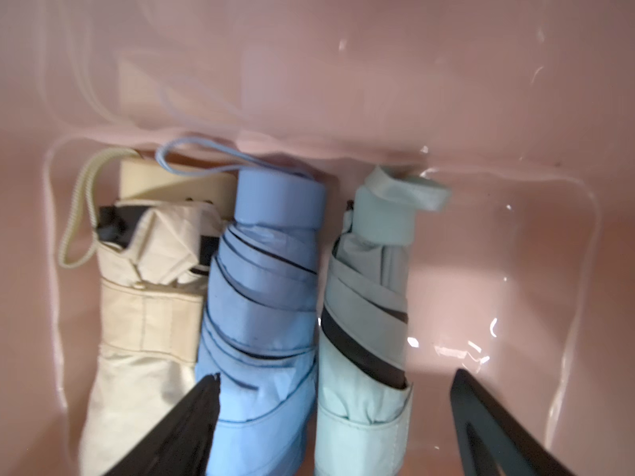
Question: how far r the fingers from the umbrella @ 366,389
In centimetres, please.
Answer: 2.9

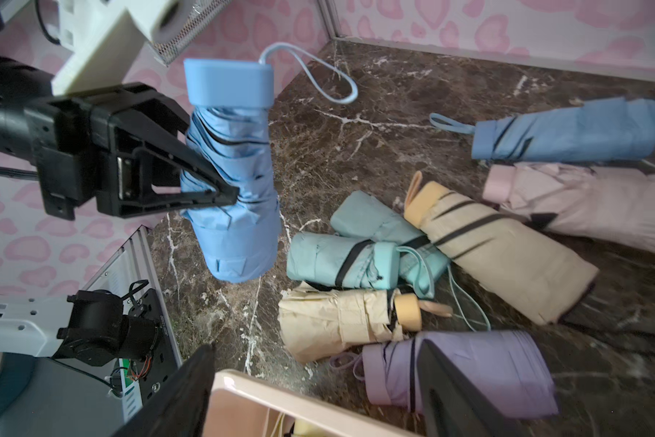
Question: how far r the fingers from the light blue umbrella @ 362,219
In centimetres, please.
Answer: 26.6

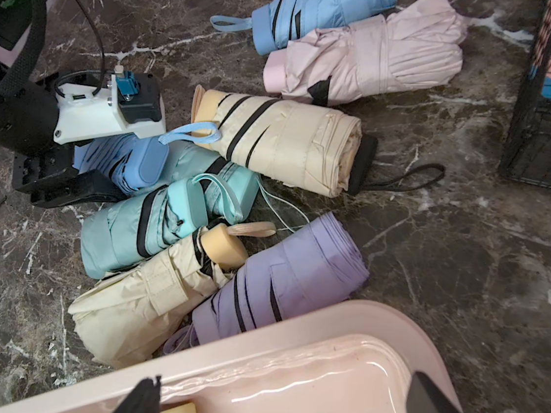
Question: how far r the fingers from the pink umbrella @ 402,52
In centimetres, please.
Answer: 28.3

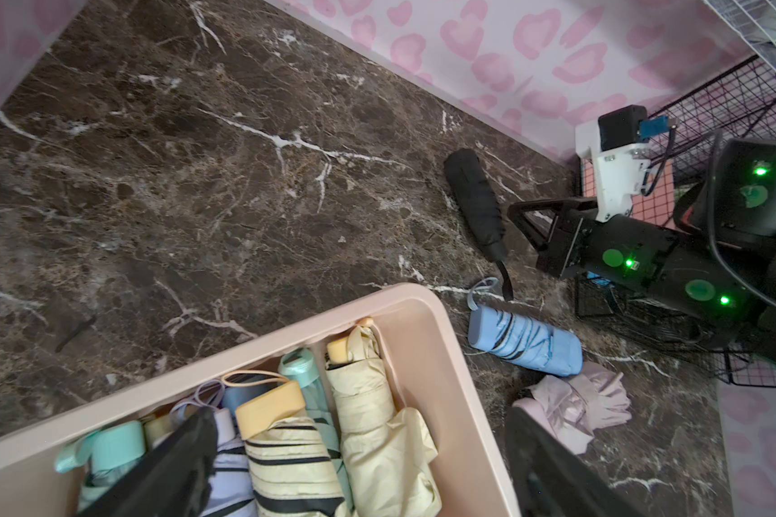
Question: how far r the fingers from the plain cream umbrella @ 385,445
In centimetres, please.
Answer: 21.2

